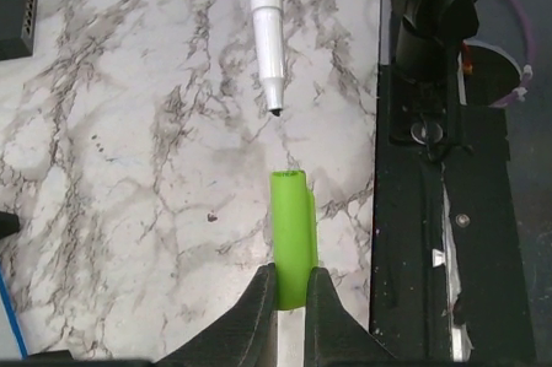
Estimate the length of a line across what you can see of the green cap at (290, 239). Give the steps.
Real size ≈ 1.3 cm
Opposite edges: (272, 240), (316, 238)
Apparent size = sqrt((316 - 272)^2 + (240 - 238)^2) = 44 px
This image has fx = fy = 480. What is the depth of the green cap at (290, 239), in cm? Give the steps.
Depth = focal length * real size / apparent size = 480 * 1.3 / 44 = 14.2 cm
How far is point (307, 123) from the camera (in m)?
0.48
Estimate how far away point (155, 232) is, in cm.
41.3
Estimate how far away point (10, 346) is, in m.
0.33
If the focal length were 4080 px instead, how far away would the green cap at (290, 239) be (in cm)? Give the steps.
Depth = focal length * real size / apparent size = 4080 * 1.3 / 44 = 120.5 cm
